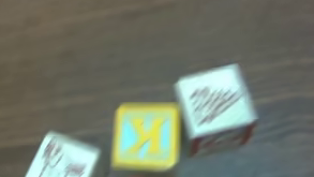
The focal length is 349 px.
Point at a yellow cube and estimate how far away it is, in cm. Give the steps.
Pixel: (146, 136)
Edges: (145, 103), (145, 170)
Apparent size = 170 - 103 = 67 px
Real size: about 3.2 cm
Distance = focal length * real size / apparent size = 349 * 3.2 / 67 = 16.7 cm
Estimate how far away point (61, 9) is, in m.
0.243
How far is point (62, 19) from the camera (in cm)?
23.9
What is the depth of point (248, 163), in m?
0.177
